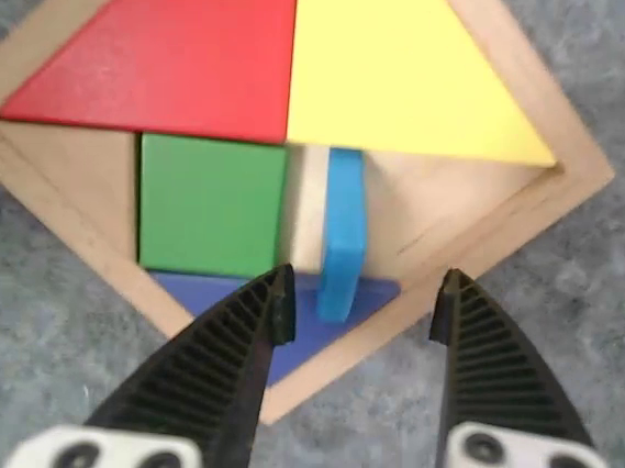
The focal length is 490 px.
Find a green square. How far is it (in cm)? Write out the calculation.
Position in the image: (209, 192)
Endpoints: (141, 201), (279, 212)
Span in the image = √((279 - 141)² + (212 - 201)²) = 138 px
Real span ≈ 3.5 cm
Distance = focal length × real span / span in the image = 490 × 3.5 / 138 = 12.4 cm
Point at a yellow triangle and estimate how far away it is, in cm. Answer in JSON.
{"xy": [392, 77], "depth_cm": 11.8}
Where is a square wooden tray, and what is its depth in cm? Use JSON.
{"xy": [446, 212], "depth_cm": 13.6}
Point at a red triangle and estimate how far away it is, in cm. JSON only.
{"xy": [185, 55], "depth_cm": 11.5}
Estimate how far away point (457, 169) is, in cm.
13.3
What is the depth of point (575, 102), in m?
0.131
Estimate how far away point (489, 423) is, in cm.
8.1
